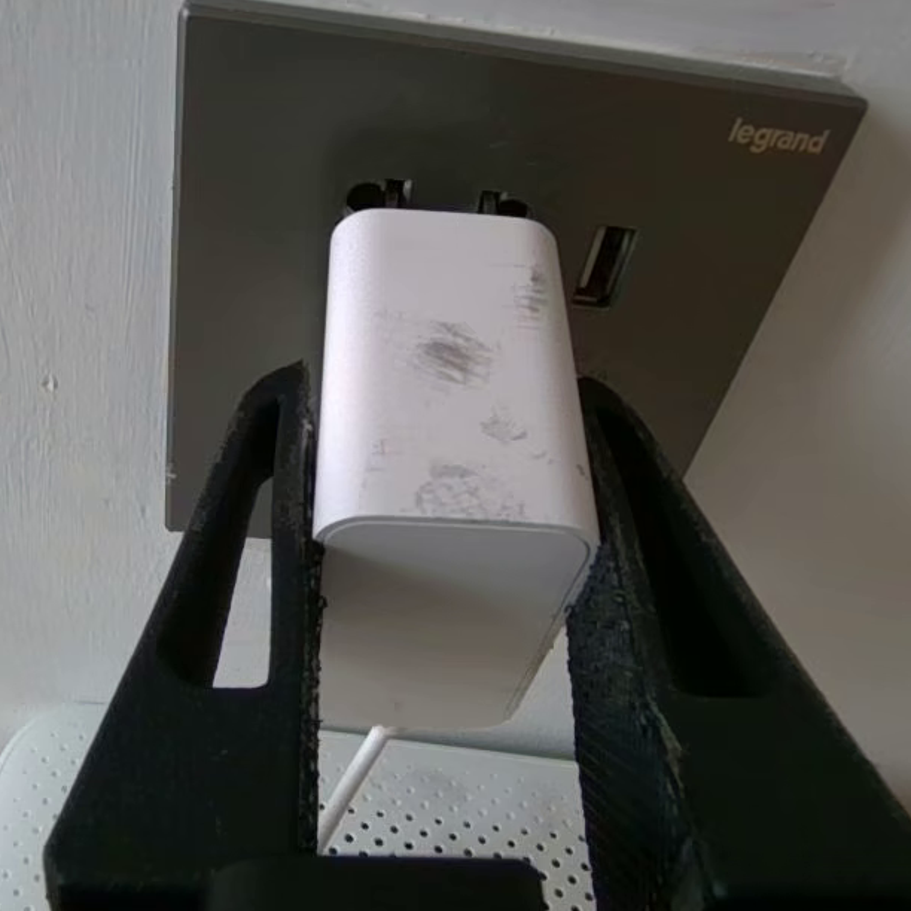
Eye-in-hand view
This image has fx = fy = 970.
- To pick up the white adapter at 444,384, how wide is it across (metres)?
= 0.028
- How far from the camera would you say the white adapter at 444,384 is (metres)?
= 0.105
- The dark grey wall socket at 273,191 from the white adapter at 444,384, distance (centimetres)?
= 4.3
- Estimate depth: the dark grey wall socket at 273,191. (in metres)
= 0.130
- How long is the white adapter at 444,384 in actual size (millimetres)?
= 69
